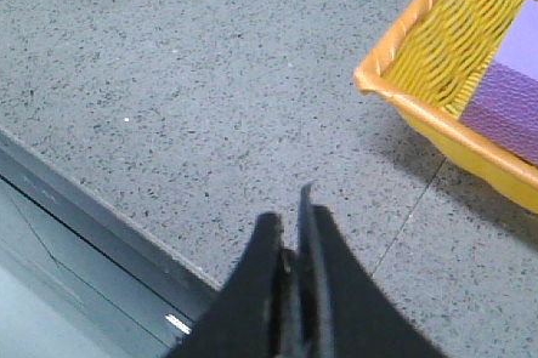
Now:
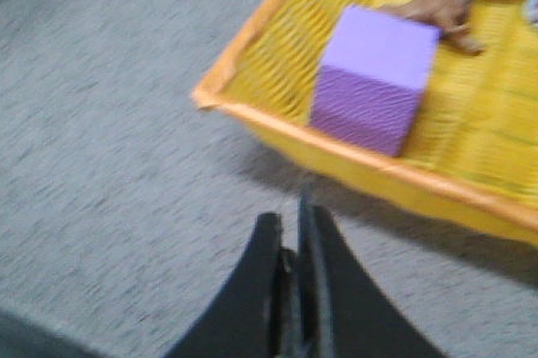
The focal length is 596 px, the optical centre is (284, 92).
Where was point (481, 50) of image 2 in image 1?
out of view
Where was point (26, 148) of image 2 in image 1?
[176, 89]
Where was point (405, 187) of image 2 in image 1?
out of view
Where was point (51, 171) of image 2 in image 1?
[198, 116]
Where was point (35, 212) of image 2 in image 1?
[182, 155]
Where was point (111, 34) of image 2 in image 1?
out of view
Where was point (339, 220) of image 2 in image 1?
[480, 222]
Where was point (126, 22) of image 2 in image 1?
out of view
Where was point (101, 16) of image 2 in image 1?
out of view
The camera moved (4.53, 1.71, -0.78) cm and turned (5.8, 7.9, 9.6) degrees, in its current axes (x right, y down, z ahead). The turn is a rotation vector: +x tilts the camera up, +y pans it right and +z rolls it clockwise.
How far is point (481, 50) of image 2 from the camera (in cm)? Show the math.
In image 1: out of view, so can't triangulate
Depth by eye ≈ 44.4 cm
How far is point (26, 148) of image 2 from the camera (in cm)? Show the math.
In image 1: (176, 89)
Lens distortion: small
With the camera's turn undone = (176, 89) rotated by (-5.8, -7.9, -9.6) degrees = (94, 176)
Shift in x = 94 - 26 = 68 px
Pixels from centre = 94 - 284 = -190 px
Depth = (focal length · move right - pixels from centre · move ahead) / shift = (596 · 4.53 - (-190) · (-0.78)) / 68 = (2699.88 - 148.2) / 68 = 2551.68 / 68 = 37.5 cm
